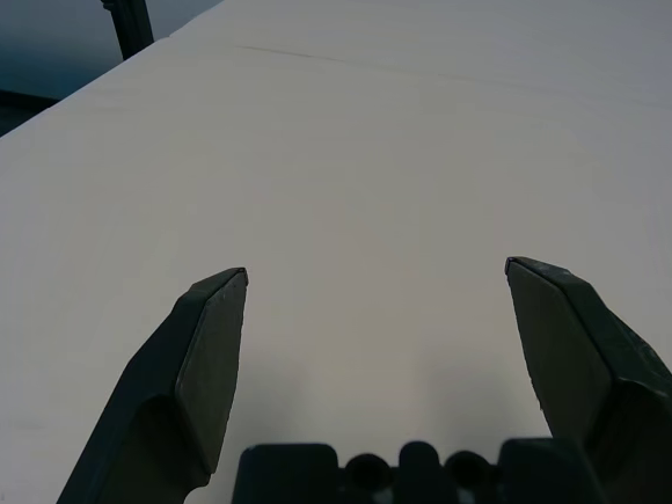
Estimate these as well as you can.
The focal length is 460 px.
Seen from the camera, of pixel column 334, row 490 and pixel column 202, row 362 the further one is pixel column 202, row 362.
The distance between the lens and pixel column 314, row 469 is 0.06 meters.
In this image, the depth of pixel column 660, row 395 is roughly 0.07 meters.
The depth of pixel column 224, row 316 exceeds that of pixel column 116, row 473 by 0.04 meters.
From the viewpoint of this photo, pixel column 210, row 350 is 0.10 meters away.
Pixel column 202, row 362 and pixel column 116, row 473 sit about 0.03 meters from each other.
